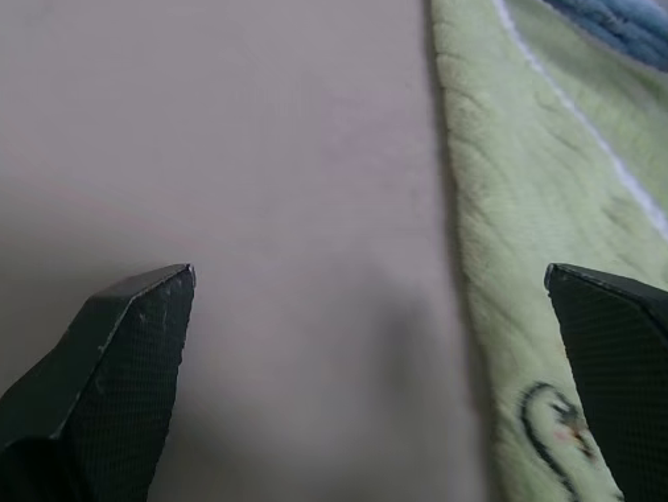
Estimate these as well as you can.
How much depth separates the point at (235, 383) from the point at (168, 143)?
2.4 cm

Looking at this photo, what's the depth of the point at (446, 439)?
11.0 cm

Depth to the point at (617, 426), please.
8.1 cm

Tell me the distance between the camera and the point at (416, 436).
10.8 cm

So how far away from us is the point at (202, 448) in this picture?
8.8 cm

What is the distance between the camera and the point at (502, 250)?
14.7 cm

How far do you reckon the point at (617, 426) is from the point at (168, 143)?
10.6 cm

